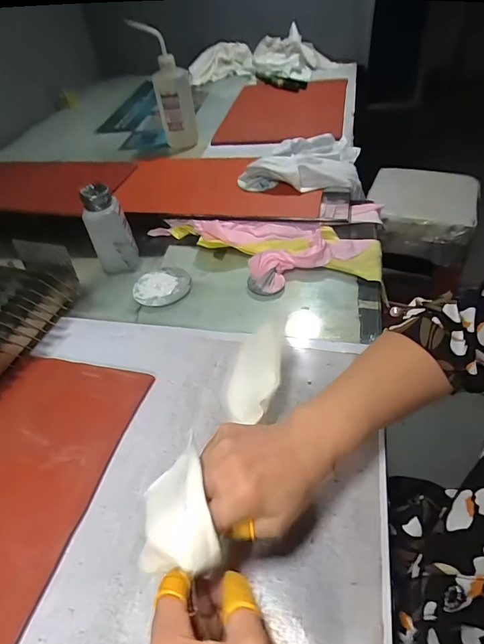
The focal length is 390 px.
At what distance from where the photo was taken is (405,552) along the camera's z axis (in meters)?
0.407

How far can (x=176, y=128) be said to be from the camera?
33.01 inches

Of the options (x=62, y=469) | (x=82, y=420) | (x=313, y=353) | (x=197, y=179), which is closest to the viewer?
(x=62, y=469)

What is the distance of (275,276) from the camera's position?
1.798 ft

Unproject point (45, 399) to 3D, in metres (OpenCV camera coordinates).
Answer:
(-0.220, 0.087, 0.431)

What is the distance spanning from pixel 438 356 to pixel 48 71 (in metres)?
1.615

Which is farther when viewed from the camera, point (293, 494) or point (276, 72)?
point (276, 72)

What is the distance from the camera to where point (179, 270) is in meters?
0.589

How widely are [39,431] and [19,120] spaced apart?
1614mm

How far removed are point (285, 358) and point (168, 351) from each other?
145mm

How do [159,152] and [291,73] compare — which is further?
[291,73]

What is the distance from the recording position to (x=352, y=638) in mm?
269

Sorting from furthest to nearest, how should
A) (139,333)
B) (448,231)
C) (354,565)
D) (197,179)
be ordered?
(448,231) → (197,179) → (139,333) → (354,565)

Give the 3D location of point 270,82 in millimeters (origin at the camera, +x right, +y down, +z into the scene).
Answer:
(85, -716, 1151)

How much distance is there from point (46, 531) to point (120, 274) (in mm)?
380

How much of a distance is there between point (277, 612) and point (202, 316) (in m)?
0.330

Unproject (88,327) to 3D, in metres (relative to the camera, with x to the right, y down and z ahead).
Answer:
(-0.208, 0.008, 0.523)

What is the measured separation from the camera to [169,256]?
0.633 meters

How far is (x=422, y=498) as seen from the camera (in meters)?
0.434

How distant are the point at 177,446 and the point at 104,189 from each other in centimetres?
37.4

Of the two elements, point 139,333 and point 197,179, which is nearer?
point 139,333

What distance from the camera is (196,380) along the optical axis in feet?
1.445

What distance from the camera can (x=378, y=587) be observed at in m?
0.288
